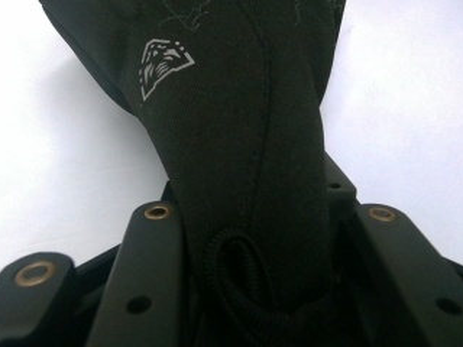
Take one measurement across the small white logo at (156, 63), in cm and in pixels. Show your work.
Actual span ≈ 1.3 cm
Edges: (140, 76), (181, 45)
Apparent span = √((181 - 140)² + (76 - 45)²) = 51 px
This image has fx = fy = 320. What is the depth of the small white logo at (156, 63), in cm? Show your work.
Depth = focal length · actual span / apparent span = 320 · 1.3 / 51 = 8.2 cm
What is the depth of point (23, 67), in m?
0.135
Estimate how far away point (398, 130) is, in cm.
13.6
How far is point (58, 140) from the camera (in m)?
0.126
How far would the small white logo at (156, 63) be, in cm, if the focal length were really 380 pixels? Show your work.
Depth = focal length · actual span / apparent span = 380 · 1.3 / 51 = 9.7 cm
